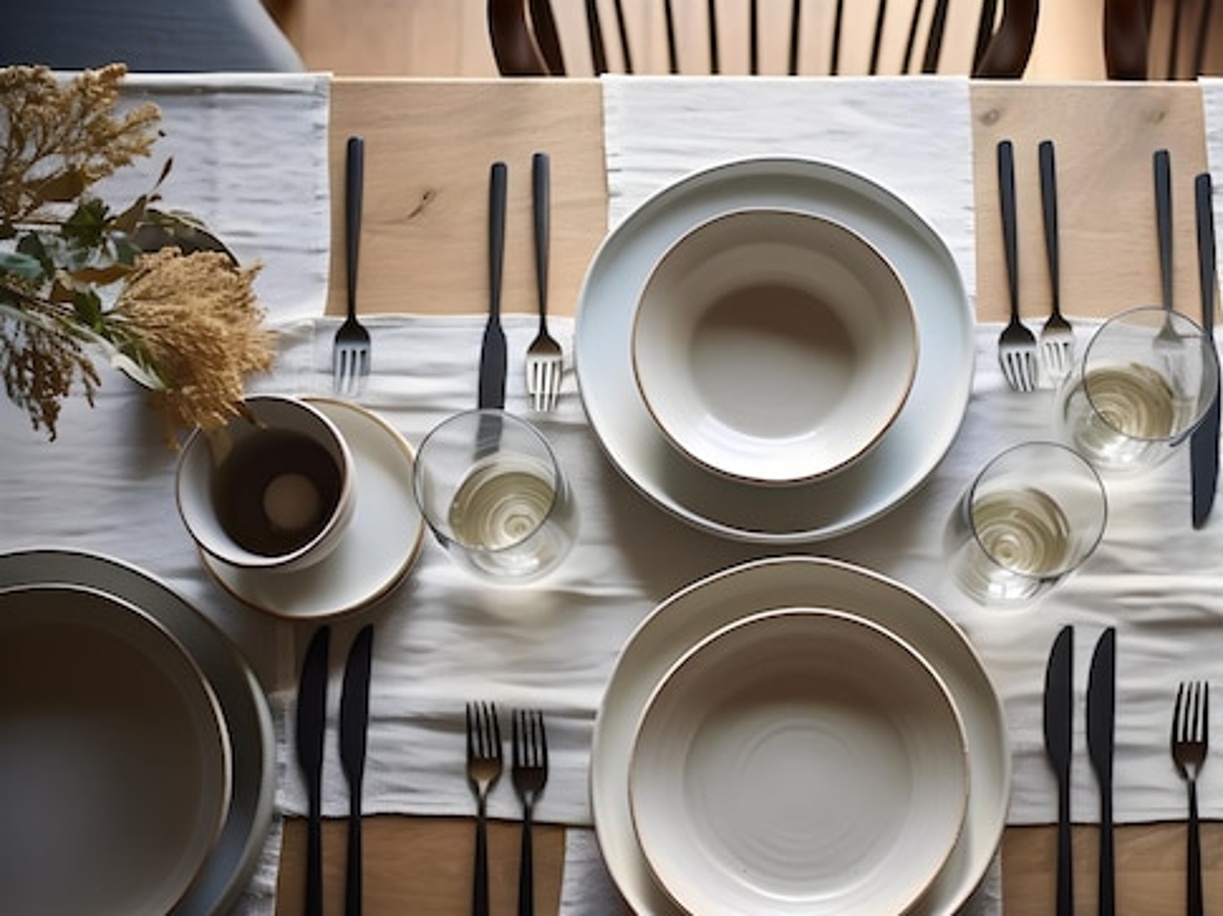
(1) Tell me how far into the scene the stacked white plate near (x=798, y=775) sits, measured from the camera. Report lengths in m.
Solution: 1.324
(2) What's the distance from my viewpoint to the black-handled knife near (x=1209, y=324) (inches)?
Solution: 55.5
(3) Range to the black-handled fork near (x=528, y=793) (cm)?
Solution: 133.2
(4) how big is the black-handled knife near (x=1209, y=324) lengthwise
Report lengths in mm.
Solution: 237
